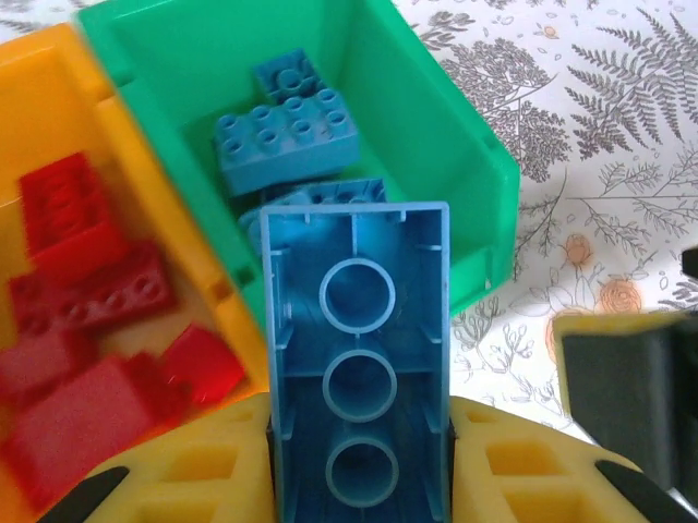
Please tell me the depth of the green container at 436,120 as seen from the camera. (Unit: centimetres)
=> 18.8 centimetres
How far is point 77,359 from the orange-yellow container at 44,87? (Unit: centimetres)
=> 11.1 centimetres
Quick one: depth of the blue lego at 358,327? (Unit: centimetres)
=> 7.4 centimetres
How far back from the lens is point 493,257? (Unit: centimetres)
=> 19.8 centimetres
